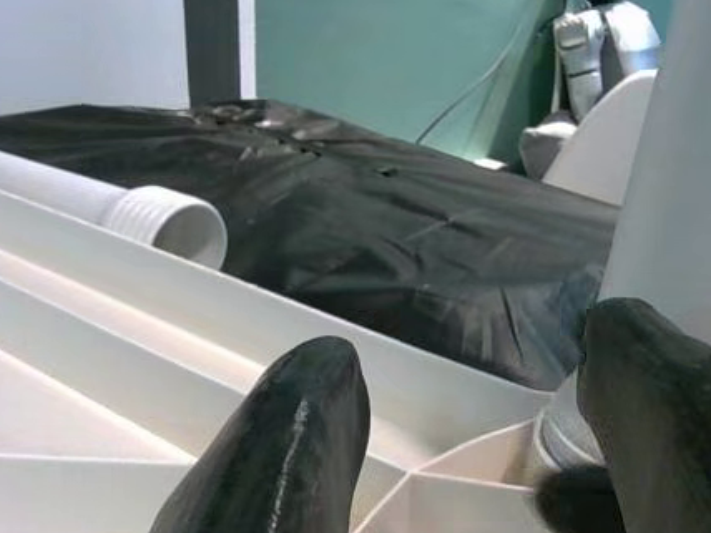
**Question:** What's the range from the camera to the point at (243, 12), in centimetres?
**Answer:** Seen from the camera, the point at (243, 12) lies at a depth of 90.9cm.

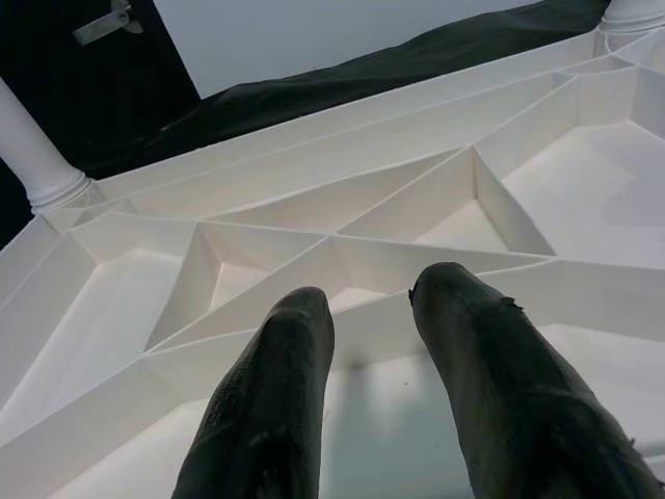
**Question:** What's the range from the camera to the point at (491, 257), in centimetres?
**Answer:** Seen from the camera, the point at (491, 257) lies at a depth of 16.8cm.

